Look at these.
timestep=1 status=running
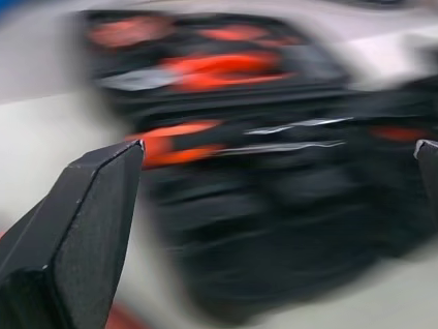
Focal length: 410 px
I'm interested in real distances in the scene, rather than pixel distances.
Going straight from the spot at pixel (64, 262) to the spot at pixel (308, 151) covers 0.173 m.
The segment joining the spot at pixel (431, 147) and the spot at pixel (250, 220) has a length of 0.106 m.
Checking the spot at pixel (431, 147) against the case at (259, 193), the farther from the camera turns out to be the case at (259, 193).
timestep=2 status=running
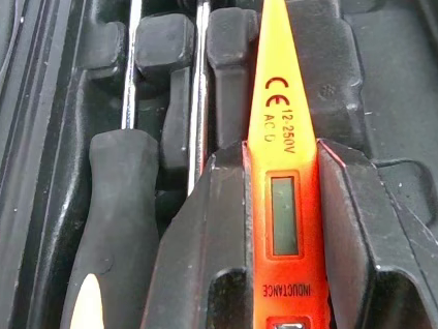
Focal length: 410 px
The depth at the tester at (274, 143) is 0.094 m.
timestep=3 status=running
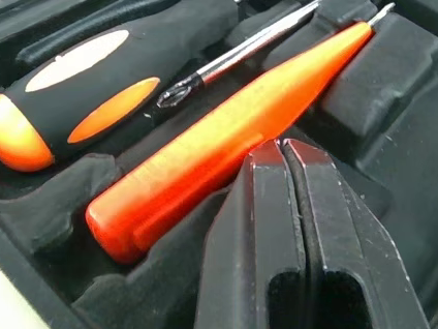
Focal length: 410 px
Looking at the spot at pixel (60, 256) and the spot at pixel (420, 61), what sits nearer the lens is the spot at pixel (60, 256).
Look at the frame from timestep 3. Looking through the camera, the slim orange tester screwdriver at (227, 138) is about 0.100 m away.
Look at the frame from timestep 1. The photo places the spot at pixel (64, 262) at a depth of 0.065 m.
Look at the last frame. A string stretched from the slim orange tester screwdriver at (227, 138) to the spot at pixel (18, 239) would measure 0.049 m.
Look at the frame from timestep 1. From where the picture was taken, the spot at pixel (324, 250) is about 0.187 m away.
